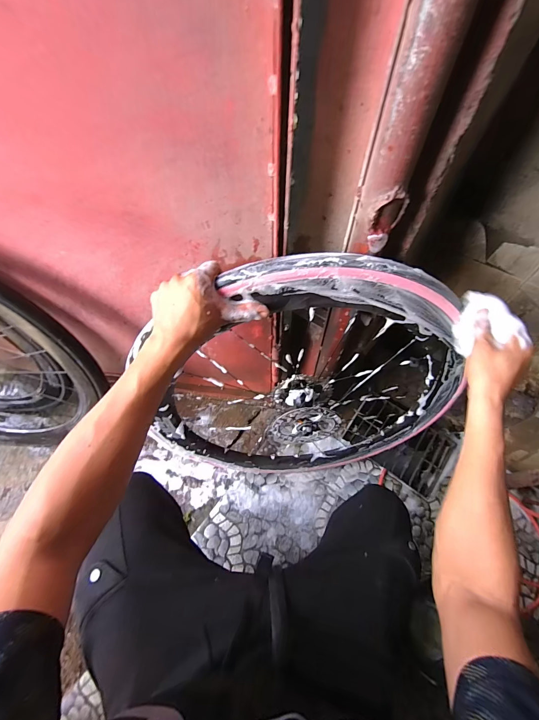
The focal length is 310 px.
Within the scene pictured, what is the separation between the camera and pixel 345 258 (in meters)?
0.396

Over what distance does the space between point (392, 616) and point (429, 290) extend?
20.72 inches

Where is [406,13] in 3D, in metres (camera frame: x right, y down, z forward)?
(0.110, -0.274, 0.251)

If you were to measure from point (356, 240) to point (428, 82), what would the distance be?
168mm

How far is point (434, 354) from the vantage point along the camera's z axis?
1.783ft

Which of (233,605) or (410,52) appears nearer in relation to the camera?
(410,52)

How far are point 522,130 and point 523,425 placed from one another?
0.651 m

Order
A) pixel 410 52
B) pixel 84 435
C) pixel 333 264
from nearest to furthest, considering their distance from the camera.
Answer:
pixel 410 52 < pixel 84 435 < pixel 333 264

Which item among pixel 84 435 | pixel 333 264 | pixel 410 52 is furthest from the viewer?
pixel 333 264

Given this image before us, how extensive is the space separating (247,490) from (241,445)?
0.144m

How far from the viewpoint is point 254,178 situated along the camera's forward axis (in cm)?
40.7

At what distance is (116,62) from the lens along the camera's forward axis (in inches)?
12.78

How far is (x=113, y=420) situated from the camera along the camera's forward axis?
343 mm

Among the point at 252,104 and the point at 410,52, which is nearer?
the point at 410,52

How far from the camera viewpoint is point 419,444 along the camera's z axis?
95.4 centimetres

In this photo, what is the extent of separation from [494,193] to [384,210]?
31.7 centimetres

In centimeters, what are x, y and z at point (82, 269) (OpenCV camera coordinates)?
(-33.4, -16.1, 58.8)

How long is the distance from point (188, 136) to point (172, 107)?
2.9 cm

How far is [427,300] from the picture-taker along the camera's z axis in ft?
1.461

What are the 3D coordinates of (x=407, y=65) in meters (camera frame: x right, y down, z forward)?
(0.116, -0.243, 0.261)

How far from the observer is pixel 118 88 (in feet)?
1.123

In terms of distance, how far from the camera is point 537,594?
0.751m

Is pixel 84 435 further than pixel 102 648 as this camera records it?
No
